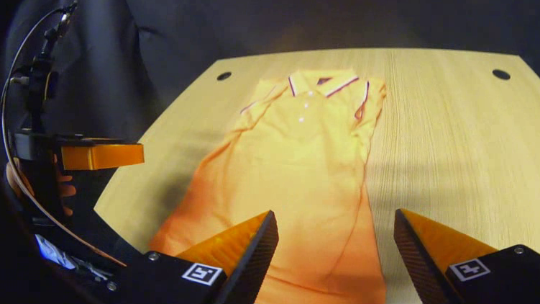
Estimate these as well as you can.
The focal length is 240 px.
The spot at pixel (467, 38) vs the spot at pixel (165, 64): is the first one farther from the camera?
Nope.
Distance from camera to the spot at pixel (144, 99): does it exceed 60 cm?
Yep.
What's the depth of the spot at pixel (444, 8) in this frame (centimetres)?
Along the camera's viewing axis, the spot at pixel (444, 8) is 34.7 cm out.
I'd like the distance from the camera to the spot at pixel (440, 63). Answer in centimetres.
The spot at pixel (440, 63) appears at a camera distance of 42.7 cm.
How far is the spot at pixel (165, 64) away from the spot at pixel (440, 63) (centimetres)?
The segment joining the spot at pixel (165, 64) and the spot at pixel (440, 63) has a length of 92.5 cm.
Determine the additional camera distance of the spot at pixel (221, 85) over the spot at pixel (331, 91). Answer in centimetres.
Subtracting the depth of the spot at pixel (331, 91) from that of the spot at pixel (221, 85) gives 20.5 cm.
